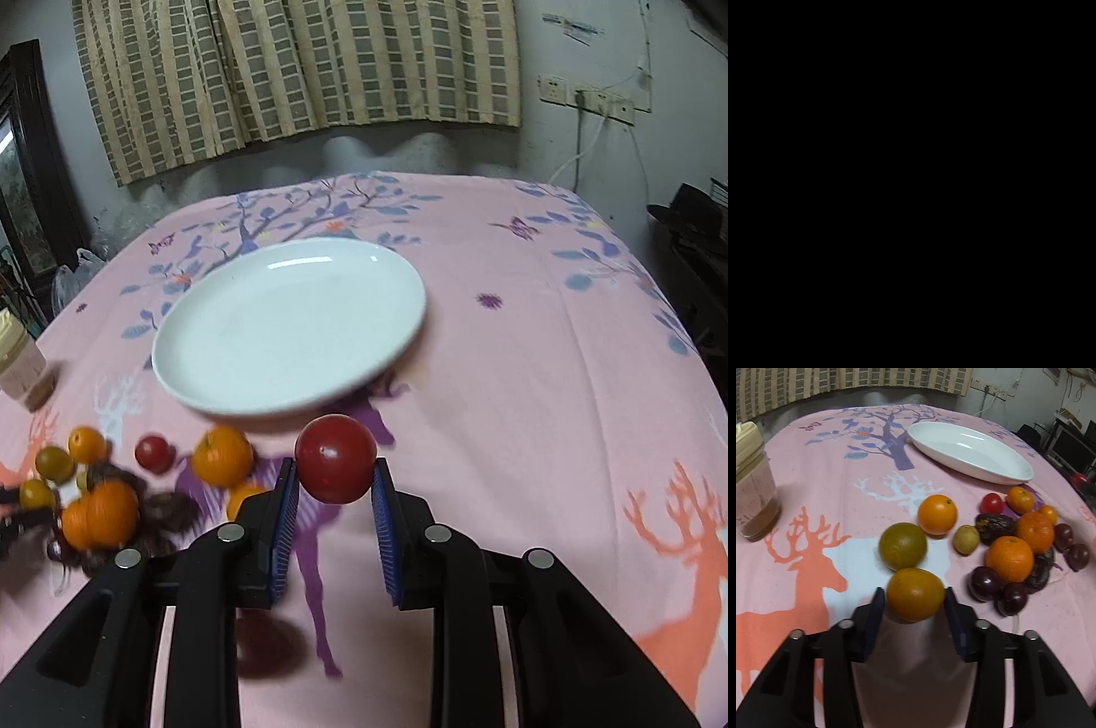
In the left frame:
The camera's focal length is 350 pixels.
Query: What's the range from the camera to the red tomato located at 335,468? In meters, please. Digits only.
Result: 0.113
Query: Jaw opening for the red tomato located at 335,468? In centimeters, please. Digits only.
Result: 2.9
